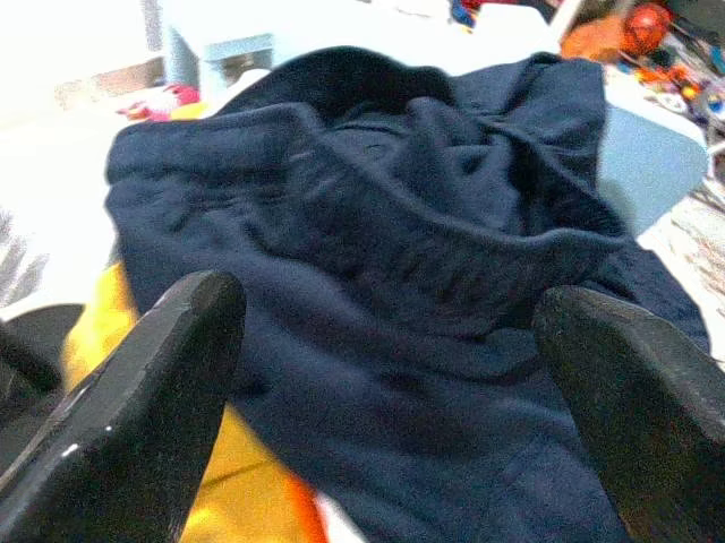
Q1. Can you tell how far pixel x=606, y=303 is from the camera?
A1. 8.6 cm

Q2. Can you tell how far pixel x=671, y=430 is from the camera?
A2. 6.3 cm

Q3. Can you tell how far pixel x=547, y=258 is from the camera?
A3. 14.9 cm

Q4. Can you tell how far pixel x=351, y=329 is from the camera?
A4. 16.0 cm

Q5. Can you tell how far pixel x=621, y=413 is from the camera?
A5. 7.5 cm

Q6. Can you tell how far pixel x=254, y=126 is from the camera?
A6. 16.7 cm

